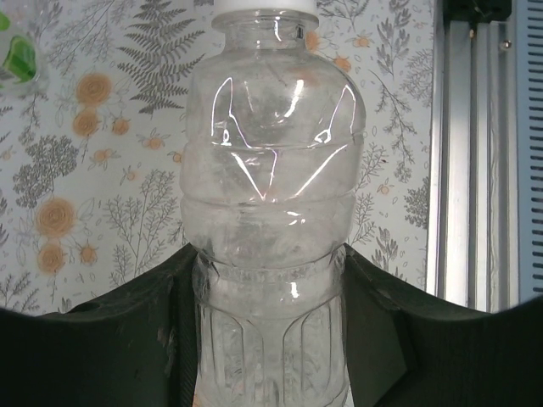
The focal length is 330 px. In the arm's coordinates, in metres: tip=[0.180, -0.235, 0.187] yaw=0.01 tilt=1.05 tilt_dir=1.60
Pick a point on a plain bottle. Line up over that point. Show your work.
Plain bottle: at (271, 169)
Going straight down, the gripper lands at: (271, 246)
Error right in the image ≈ 0.003 m
Error up in the image ≈ 0.020 m
Image right, in the arm's axes = (cos(yaw), sin(yaw)) = (cos(0.01), sin(0.01)) = (1.000, 0.010)
Image up, in the arm's axes = (-sin(yaw), cos(yaw)) = (-0.010, 1.000)
Move = error right * image right + error up * image up = 0.003 * (1.000, 0.010) + 0.020 * (-0.010, 1.000) = (0.003, 0.020) m
Target = tip + move = (0.180, -0.235) + (0.003, 0.020) = (0.183, -0.215) m
Distance to move = sqrt(0.003^2 + 0.020^2) = 0.02022 m
Lined up before moving (within 0.02 m)? 0.02022 >= 0.02, so no
